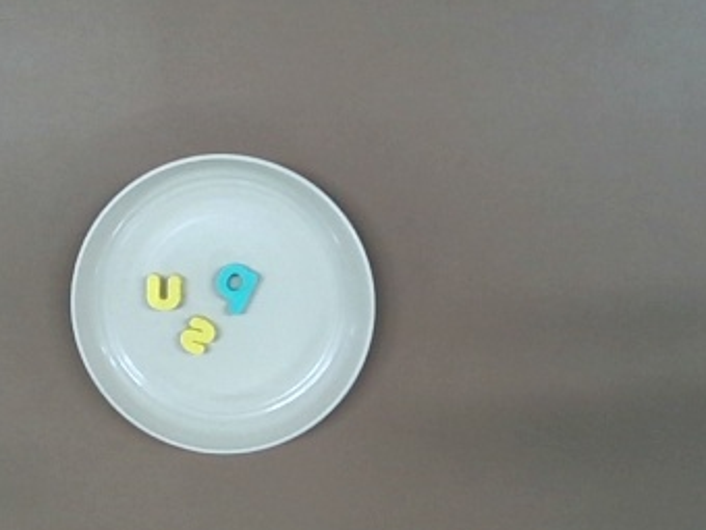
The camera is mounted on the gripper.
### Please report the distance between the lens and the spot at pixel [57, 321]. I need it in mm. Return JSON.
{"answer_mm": 535}

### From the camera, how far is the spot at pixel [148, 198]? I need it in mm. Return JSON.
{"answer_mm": 515}

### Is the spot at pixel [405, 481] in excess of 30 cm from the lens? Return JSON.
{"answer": true}

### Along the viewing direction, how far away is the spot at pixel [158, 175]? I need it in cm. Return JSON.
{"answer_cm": 50.5}

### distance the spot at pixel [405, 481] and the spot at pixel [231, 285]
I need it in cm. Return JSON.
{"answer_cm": 18.2}

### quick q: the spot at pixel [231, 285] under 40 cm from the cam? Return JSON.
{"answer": false}

